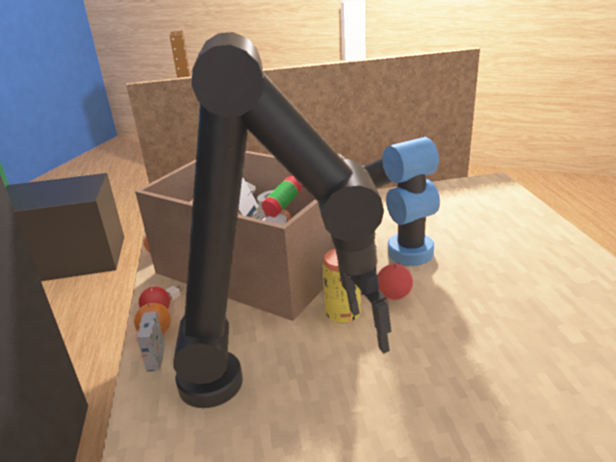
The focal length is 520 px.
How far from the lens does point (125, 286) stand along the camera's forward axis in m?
2.454

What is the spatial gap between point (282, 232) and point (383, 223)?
0.504 metres

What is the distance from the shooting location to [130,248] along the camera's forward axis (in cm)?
275.4

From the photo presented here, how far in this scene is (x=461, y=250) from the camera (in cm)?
128.1

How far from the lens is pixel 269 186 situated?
1345 millimetres

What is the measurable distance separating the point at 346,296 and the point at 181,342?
0.337 meters

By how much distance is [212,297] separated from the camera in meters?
0.814

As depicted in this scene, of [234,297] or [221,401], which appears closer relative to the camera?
[221,401]

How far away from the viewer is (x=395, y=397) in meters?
0.894

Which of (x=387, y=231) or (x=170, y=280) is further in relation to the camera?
(x=387, y=231)

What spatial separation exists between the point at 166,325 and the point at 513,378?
25.93 inches

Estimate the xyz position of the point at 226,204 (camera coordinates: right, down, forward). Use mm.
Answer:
(-115, -37, 742)

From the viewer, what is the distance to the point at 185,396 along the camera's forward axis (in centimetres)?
89.3

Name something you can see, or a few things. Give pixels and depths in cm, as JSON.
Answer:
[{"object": "bottle", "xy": [281, 196], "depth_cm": 116.3}, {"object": "box", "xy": [150, 342], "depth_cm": 95.0}]

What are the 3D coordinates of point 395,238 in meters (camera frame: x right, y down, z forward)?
(0.213, 0.018, 1.283)

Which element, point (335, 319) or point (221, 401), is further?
point (335, 319)

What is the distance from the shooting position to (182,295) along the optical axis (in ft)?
3.907

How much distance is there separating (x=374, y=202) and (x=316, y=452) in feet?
1.309
